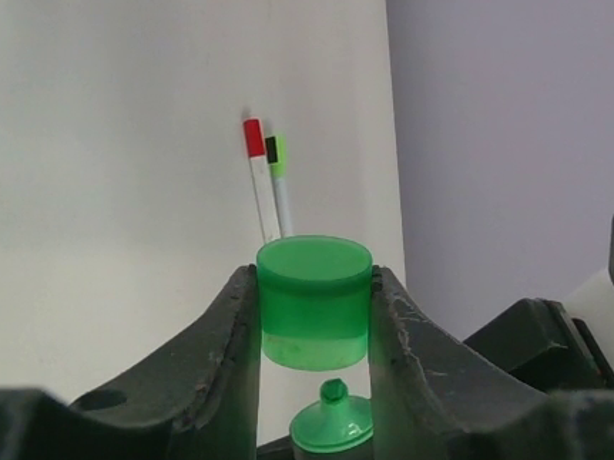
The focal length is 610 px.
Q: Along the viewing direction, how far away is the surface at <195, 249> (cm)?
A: 44.2
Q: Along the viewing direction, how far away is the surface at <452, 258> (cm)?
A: 72.0
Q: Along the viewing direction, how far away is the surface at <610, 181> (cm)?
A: 62.5
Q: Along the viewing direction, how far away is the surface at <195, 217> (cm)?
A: 44.5
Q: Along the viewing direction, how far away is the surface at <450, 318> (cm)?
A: 71.8
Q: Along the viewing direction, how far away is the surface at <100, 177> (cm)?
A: 38.4
